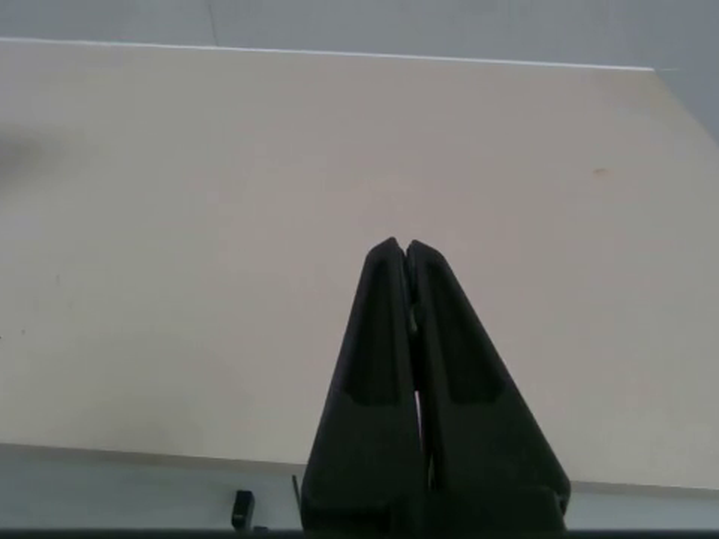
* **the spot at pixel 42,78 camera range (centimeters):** 58.7
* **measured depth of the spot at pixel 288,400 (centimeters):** 31.6
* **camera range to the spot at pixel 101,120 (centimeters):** 52.7
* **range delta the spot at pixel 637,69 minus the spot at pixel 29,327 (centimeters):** 31.0
